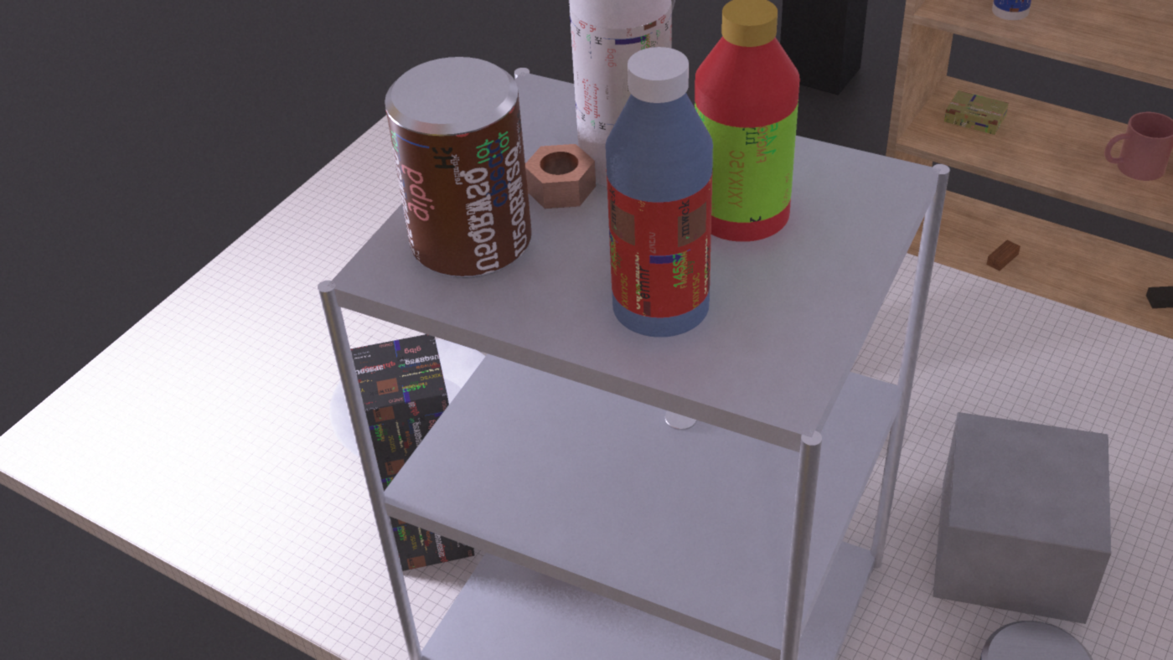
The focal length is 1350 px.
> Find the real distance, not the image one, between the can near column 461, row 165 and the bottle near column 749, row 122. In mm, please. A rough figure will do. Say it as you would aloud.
One hundred sixty-two millimetres
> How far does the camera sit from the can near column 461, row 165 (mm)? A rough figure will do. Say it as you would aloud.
Seven hundred thirty-seven millimetres
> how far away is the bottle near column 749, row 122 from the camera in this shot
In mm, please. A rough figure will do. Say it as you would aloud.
Seven hundred fifty-one millimetres
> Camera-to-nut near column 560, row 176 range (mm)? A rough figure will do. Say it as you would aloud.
Eight hundred thirty-two millimetres
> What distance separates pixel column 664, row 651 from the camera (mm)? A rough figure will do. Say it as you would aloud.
One thousand sixty-seven millimetres
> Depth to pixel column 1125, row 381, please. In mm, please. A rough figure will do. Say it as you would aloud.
One thousand two hundred seventy-four millimetres
